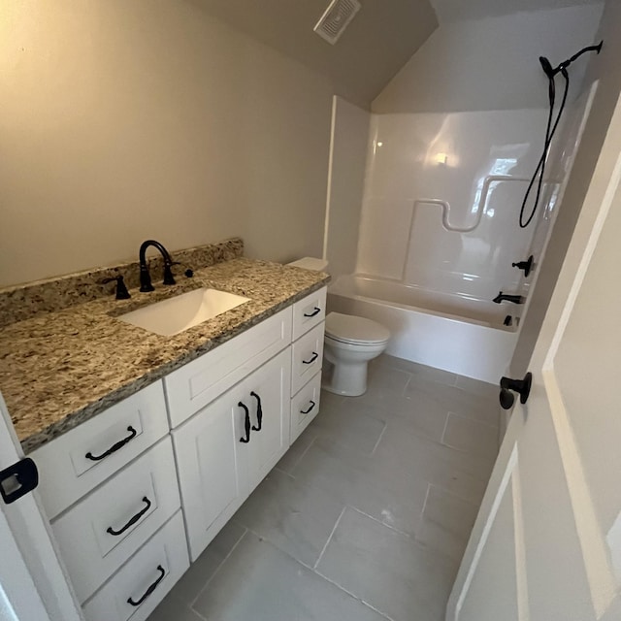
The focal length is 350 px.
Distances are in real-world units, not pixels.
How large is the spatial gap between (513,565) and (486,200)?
254cm

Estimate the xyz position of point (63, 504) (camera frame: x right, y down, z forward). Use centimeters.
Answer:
(-48, 38, 68)

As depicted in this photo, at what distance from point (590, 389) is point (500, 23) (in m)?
2.66

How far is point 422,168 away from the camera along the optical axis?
2742 mm

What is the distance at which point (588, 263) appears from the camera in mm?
575

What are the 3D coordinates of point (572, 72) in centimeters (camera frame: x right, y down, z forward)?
(157, -142, 208)

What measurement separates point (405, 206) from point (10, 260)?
2.60 metres

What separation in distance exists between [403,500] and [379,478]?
0.44ft

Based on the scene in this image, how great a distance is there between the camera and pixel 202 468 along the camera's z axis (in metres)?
1.04

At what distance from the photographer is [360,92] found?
2441 mm

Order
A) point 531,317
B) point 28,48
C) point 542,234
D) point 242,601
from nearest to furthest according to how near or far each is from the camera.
point 28,48 → point 242,601 → point 531,317 → point 542,234

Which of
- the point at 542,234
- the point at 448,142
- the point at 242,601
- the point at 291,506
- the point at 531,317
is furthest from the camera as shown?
the point at 448,142

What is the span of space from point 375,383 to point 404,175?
1697 millimetres

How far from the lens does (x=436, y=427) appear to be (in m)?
1.90

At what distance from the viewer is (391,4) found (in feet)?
5.91

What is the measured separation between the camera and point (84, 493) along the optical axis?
0.72 m

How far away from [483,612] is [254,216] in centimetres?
168

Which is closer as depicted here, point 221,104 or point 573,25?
point 221,104

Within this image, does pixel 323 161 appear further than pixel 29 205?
Yes

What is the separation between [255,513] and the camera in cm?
141

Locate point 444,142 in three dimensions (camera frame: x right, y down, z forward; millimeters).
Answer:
(1006, -1260, 2611)

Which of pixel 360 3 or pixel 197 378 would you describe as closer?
pixel 197 378

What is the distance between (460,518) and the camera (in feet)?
4.65
